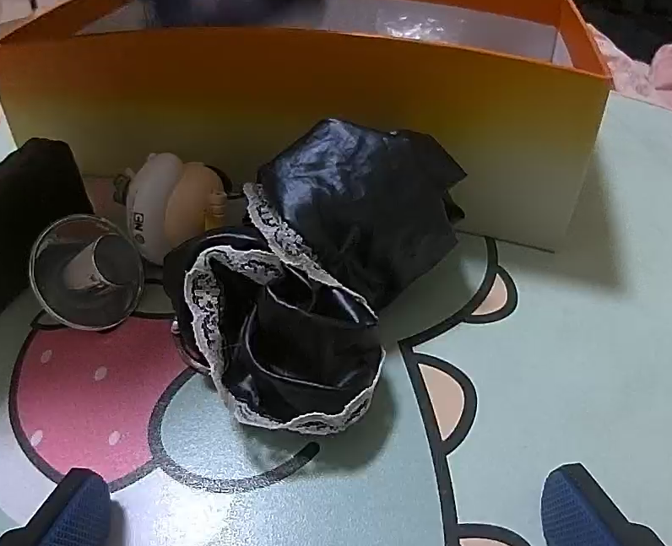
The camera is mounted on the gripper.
pixel 529,510 vs pixel 588,62 nearer: Pixel 529,510.
pixel 610,319 z-depth: 0.150 m.
pixel 523,286 observed depth: 0.160 m.
